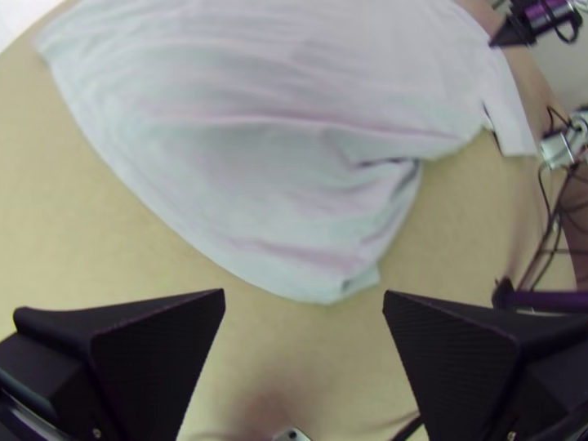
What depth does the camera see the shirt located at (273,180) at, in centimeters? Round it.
About 25 cm.
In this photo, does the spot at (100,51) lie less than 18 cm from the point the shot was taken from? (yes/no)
No.
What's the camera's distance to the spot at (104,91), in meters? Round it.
About 0.22 m.
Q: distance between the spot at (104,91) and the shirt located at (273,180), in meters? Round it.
About 0.21 m.
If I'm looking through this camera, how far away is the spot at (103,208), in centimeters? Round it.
About 21 cm.
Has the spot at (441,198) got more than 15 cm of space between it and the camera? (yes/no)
Yes.
